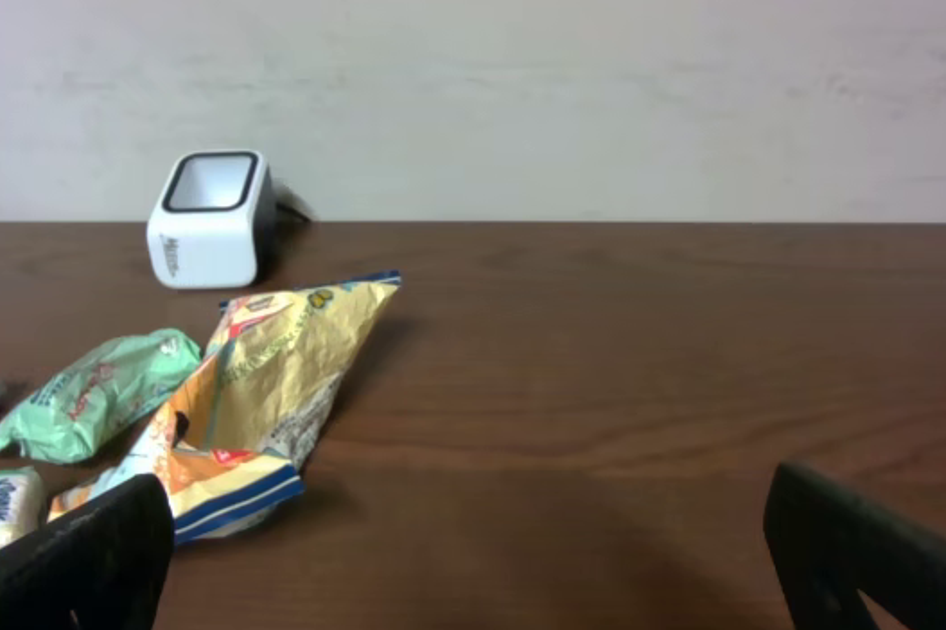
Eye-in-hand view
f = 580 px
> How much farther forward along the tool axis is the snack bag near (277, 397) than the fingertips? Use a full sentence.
Depth-wise, along the approach, the snack bag near (277, 397) lies in front of the fingers by 197 millimetres.
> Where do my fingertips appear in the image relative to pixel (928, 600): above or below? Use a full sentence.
The fingertips appear above pixel (928, 600) in the image.
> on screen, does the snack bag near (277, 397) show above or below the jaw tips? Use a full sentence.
In the photo, the snack bag near (277, 397) is above the jaw tips.
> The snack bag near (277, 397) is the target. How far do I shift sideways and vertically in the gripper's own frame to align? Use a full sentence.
The sideways and vertical offset from the gripper's axis to the snack bag near (277, 397) is 100 millimetres to the left and 102 millimetres down.
